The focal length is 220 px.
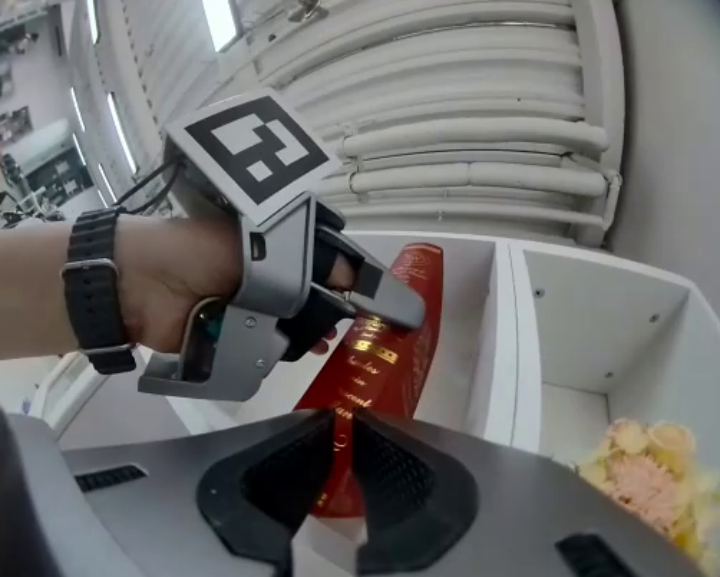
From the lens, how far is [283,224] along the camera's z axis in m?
0.105

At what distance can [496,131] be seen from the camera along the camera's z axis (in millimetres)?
560

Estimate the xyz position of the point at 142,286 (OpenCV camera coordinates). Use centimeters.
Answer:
(-12.0, -0.3, 8.8)

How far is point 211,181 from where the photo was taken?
88 millimetres

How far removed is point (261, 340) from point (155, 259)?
0.248ft

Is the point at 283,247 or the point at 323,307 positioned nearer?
the point at 283,247

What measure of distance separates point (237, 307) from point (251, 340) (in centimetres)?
2.0

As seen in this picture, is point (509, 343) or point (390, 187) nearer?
point (509, 343)

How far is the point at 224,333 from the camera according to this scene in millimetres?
103

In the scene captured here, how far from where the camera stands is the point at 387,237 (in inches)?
12.42

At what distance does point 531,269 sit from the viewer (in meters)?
0.223

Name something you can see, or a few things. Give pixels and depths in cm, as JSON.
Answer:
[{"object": "book", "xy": [379, 358], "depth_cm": 13.7}]

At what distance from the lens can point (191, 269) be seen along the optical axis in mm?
97

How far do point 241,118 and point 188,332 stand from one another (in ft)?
0.411

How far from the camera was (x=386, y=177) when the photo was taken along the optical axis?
84.0 cm

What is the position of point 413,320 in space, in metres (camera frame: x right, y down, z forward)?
(0.039, 0.023, 0.154)

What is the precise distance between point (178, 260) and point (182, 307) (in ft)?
0.087

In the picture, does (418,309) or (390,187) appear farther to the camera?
(390,187)
